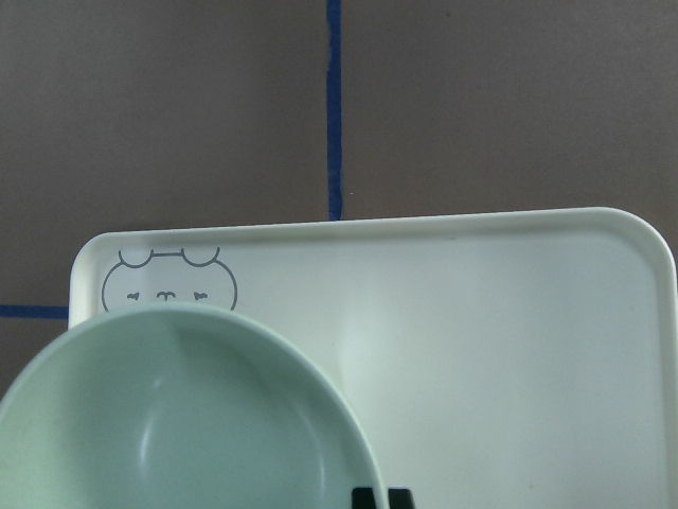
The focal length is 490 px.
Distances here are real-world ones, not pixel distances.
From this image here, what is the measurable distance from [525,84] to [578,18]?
0.147 ft

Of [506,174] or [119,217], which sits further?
[119,217]

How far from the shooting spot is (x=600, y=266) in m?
0.256

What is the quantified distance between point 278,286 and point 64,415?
0.151m

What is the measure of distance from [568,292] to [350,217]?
0.426 feet

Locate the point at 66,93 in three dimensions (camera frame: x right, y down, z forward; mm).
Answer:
(-217, -126, 387)

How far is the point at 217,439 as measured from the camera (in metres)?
0.191

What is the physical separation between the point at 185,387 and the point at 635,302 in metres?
0.220

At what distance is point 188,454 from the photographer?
190mm

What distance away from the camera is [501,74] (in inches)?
11.10

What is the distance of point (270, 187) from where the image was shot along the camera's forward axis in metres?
0.322

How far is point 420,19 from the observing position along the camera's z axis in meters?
0.300

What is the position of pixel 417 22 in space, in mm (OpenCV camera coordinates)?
(48, -141, 300)

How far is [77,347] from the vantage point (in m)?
0.176

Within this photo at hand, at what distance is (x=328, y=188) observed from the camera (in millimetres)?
309

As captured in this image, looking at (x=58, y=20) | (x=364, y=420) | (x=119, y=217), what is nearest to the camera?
(x=364, y=420)

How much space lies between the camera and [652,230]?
0.250 metres

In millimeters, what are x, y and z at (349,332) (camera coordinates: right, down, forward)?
(5, 48, 295)

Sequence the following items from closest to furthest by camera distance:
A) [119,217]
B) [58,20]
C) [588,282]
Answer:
1. [588,282]
2. [119,217]
3. [58,20]

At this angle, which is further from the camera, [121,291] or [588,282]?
[121,291]

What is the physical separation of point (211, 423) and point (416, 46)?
0.792ft

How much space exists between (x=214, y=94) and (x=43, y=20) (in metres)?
0.186

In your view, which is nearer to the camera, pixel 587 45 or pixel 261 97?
pixel 587 45
